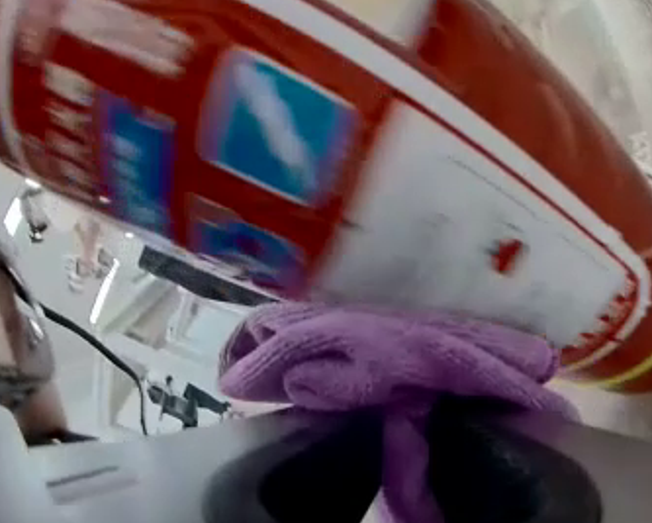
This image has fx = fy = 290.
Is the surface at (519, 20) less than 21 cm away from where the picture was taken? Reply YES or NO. NO
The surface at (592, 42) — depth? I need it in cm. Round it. around 22 cm
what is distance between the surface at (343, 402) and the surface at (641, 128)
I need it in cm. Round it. around 31 cm
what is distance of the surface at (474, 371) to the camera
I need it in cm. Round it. around 8 cm
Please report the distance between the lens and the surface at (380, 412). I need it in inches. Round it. around 4 in
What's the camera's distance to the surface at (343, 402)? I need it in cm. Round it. around 9 cm
